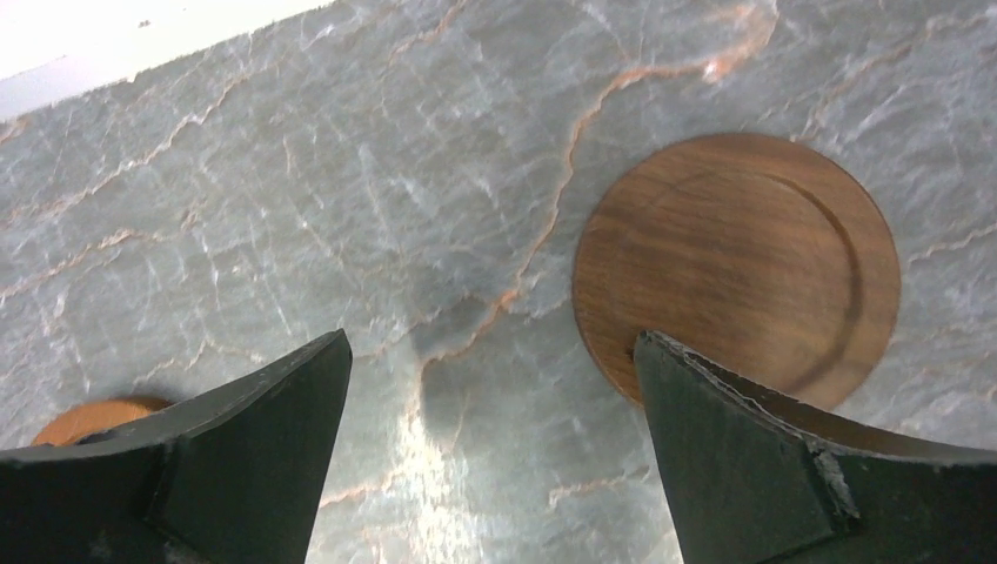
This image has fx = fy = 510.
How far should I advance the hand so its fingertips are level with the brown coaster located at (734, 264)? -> The brown coaster located at (734, 264) is 1.7 centimeters ahead.
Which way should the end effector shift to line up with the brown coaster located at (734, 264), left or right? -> Right for the brown coaster located at (734, 264).
